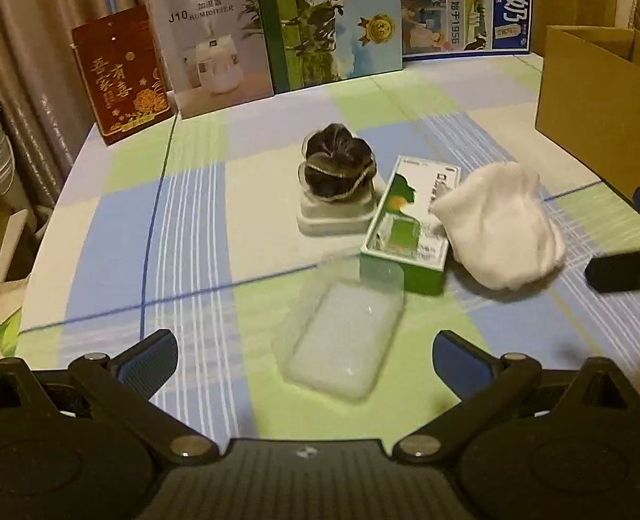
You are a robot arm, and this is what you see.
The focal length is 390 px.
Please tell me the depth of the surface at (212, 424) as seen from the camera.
20.6cm.
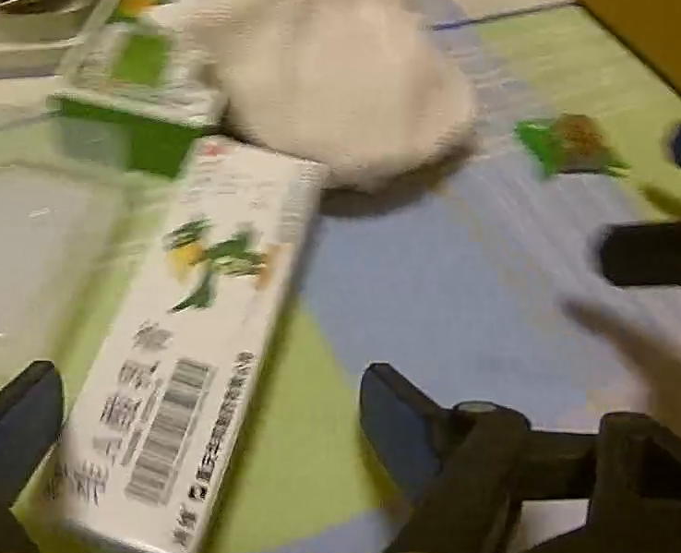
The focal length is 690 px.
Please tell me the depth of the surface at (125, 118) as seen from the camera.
20.7cm.
